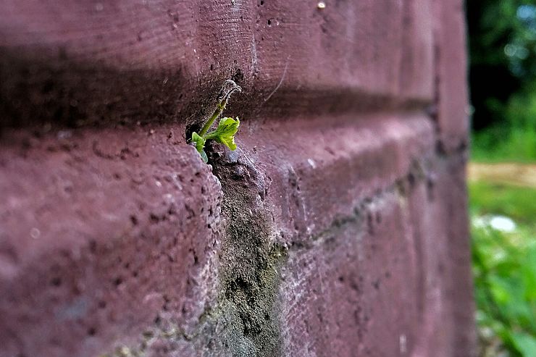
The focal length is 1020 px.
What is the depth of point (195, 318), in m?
0.28
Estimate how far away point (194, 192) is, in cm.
28.1
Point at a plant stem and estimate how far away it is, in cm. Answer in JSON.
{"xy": [219, 106], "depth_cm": 30.9}
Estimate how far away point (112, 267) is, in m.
0.25
